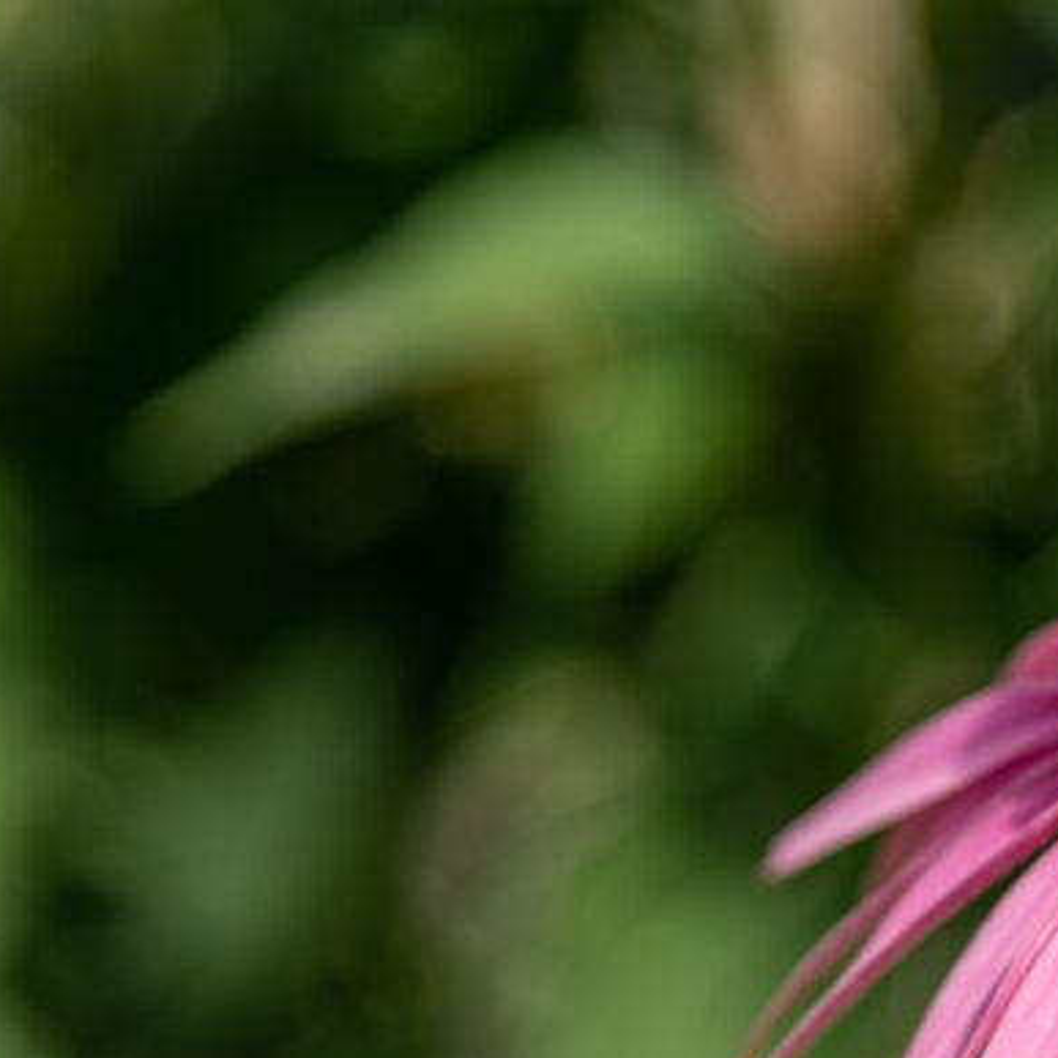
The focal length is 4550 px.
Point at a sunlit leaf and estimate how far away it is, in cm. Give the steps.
Location: (463, 302)
Edge pixels: (132, 441), (720, 200)
Apparent size = √((720 - 132)² + (441 - 200)²) = 635 px
True size ≈ 6.2 cm
Depth = focal length · true size / apparent size = 4550 · 6.2 / 635 = 44.4 cm
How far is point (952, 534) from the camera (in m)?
0.493
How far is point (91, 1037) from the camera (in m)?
0.520
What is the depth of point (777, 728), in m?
0.474
